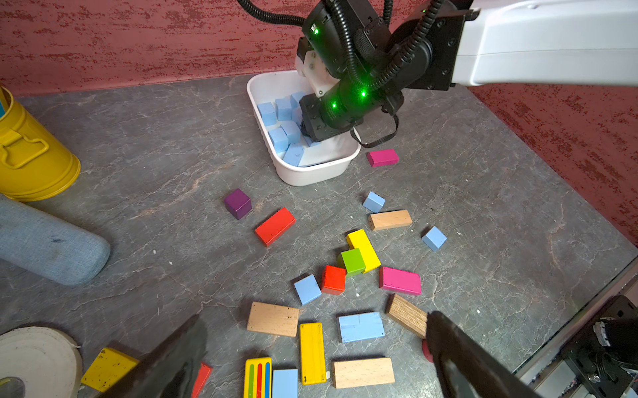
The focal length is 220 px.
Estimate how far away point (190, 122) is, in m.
0.45
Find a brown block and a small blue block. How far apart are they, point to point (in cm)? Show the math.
Brown block: pixel (273, 319), depth: about 27.3 cm
Small blue block: pixel (360, 326), depth: about 29.9 cm
Difference across the image: about 11.3 cm
Depth difference = 29.9 - 27.3 = 2.6 cm
Total distance = sqrt(difference across the image^2 + depth difference^2) = sqrt(11.3^2 + 2.6^2) = 11.6 cm
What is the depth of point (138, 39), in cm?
43.4
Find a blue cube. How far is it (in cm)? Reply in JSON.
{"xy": [433, 238], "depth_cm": 38.7}
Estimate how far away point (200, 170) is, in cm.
39.6
